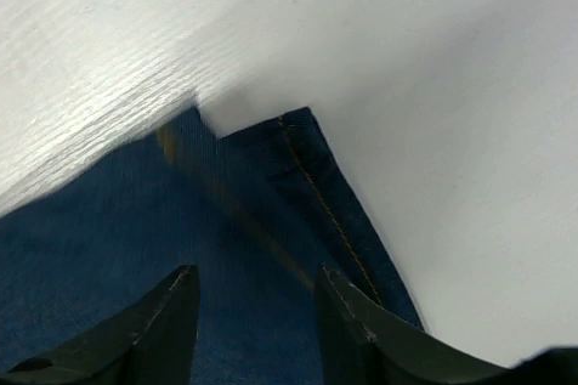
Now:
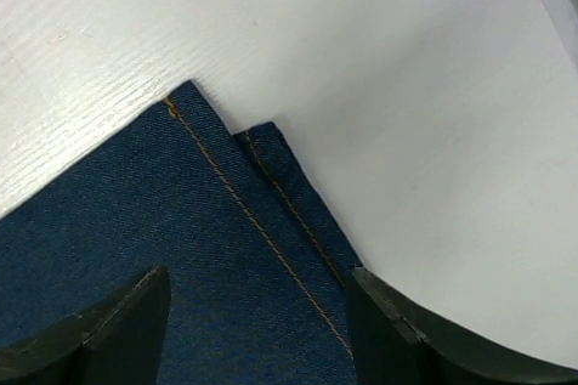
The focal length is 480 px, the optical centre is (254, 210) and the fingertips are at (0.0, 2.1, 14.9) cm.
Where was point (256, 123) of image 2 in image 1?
[291, 108]
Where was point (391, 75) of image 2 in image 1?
[437, 64]
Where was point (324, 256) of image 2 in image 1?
[353, 254]
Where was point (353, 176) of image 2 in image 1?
[388, 172]
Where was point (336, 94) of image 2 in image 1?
[377, 81]
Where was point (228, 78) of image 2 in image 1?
[264, 59]
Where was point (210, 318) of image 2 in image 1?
[226, 315]
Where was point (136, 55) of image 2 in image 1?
[167, 30]
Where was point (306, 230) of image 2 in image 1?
[336, 226]
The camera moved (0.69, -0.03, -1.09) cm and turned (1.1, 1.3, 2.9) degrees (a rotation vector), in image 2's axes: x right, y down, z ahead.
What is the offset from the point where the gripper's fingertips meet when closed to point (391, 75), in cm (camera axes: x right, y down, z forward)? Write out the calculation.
Match in image 1: (437, 64)
Lens distortion: small
With the camera's turn undone = (437, 64) rotated by (-1.1, -1.3, -2.9) degrees = (416, 66)
Disparity in x = 416 - 391 = 25 px
Pixels from centre = 416 - 254 = 162 px
Depth = (focal length * move right - pixels from centre * move ahead) / disparity = (480 * 0.69 - 162 * (-1.09)) / 25 = (331.2 - (-176.58)) / 25 = 507.78 / 25 = 20.3 cm
Right of the camera = (x - centre x) * depth / focal length = (391 - 254) * 20.3 / 480 = 5.8 cm
Down from the camera = (y - centre y) * depth / focal length = (75 - 210) * 20.3 / 480 = -5.7 cm
From the fingertips = (right, down, depth) - fingertips = (5.8, -5.7, 20.3) - (0.0, 2.1, 14.9) = (5.8, -7.8, 5.4) cm
Would closing now pinch that exact spot? no
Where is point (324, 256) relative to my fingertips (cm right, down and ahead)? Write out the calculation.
Match in image 1: (353, 254)
Lens distortion: small
With the camera's turn undone = (353, 254) rotated by (-1.1, -1.3, -2.9) degrees = (344, 258)
Disparity in x = 344 - 324 = 20 px
Pixels from centre = 344 - 254 = 90 px
Depth = (focal length * move right - pixels from centre * move ahead) / disparity = (480 * 0.69 - 90 * (-1.09)) / 20 = (331.2 - (-98.1)) / 20 = 429.3 / 20 = 21.5 cm
Right of the camera = (x - centre x) * depth / focal length = (324 - 254) * 21.5 / 480 = 3.1 cm
Down from the camera = (y - centre y) * depth / focal length = (256 - 210) * 21.5 / 480 = 2.1 cm
From the fingertips = (right, down, depth) - fingertips = (3.1, 2.1, 21.5) - (0.0, 2.1, 14.9) = (3.1, 0.0, 6.6) cm
Would closing now pinch that exact spot? no
